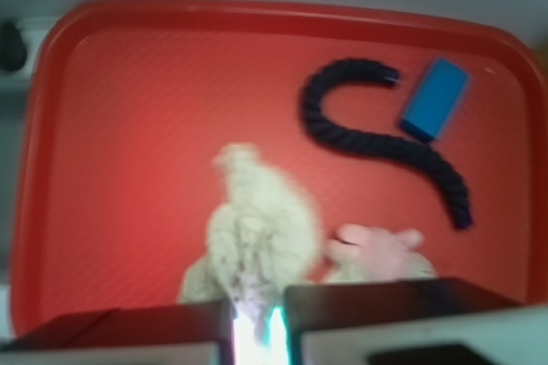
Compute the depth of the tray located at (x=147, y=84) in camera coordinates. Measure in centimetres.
Somewhere near 25.1 centimetres.
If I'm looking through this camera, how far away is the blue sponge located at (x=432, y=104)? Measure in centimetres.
23.7 centimetres, roughly.
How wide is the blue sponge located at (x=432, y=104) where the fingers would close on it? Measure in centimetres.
Maybe 3.0 centimetres.
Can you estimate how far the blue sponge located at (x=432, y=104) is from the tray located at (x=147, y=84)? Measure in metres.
It comes to 0.220 metres.
